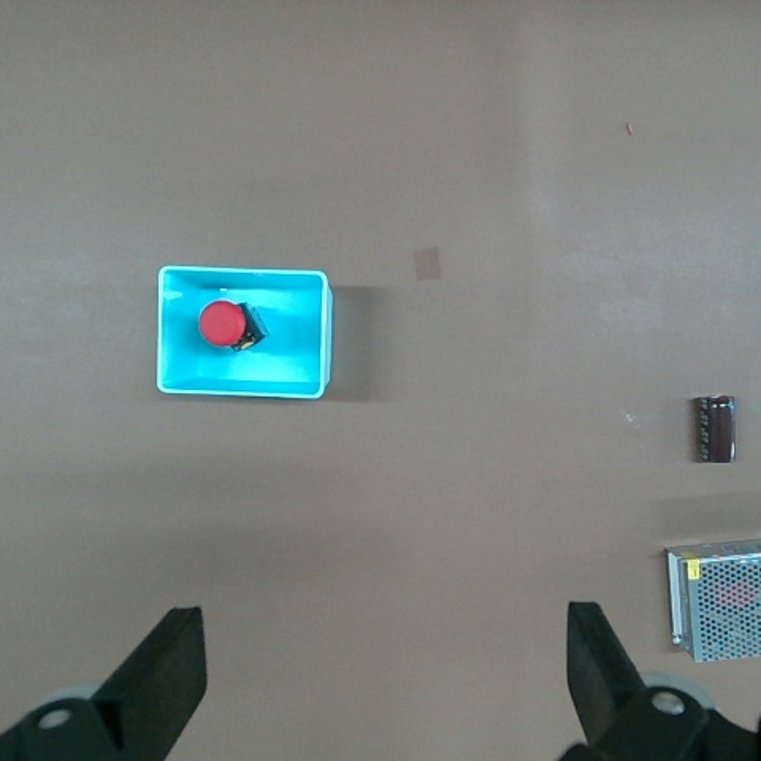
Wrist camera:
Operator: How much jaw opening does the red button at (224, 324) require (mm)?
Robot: 37 mm.
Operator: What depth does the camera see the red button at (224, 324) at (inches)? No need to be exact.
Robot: 20 in.
